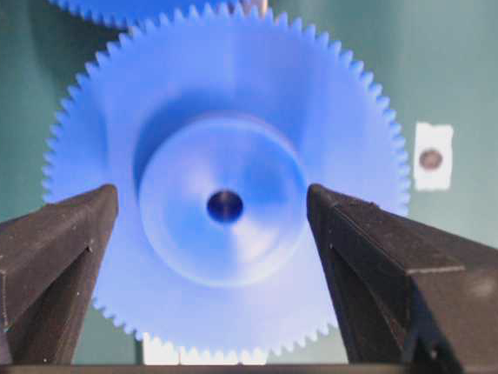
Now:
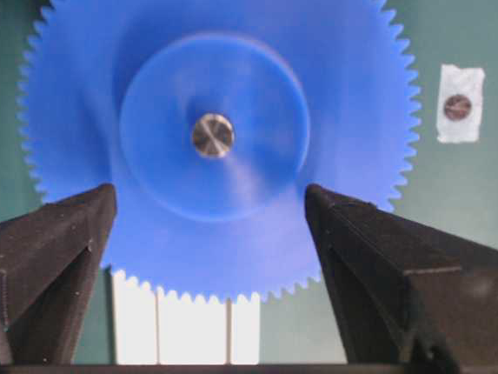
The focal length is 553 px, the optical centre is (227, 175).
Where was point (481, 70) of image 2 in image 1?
[450, 127]
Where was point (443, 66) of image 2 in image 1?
[418, 124]
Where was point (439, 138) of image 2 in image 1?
[416, 186]
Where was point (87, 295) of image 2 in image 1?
on the gripper
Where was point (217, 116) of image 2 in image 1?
moved
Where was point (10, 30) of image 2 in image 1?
[50, 96]
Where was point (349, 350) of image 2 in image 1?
on the gripper
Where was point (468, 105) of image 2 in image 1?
[440, 157]
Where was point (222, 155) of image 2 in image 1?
moved
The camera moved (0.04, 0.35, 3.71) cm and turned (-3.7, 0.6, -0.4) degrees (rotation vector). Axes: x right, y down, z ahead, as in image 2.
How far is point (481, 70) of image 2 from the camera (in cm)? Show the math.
Same point in image 1: (450, 127)
Lens distortion: small
Without the rotation = (450, 127) rotated by (3.7, -0.6, 0.4) degrees = (445, 93)
Parallax in x = 445 − 481 = -36 px
Pixels from centre = 445 − 227 = 218 px
Depth = (focal length × move right − pixels from centre × move ahead) ÷ parallax = (553 × 0.04 − 218 × 3.71) ÷ (-36) = (22.12 − 808.78) ÷ (-36) = -786.66 ÷ (-36) = 21.9 cm
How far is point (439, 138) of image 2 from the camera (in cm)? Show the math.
Same point in image 1: (416, 186)
Lens distortion: small
Without the rotation = (416, 186) rotated by (3.7, -0.6, 0.4) degrees = (410, 152)
Parallax in x = 410 − 439 = -29 px
Pixels from centre = 410 − 227 = 183 px
Depth = (focal length × move right − pixels from centre × move ahead) ÷ parallax = (553 × 0.04 − 183 × 3.71) ÷ (-29) = (22.12 − 678.93) ÷ (-29) = -656.81 ÷ (-29) = 22.6 cm
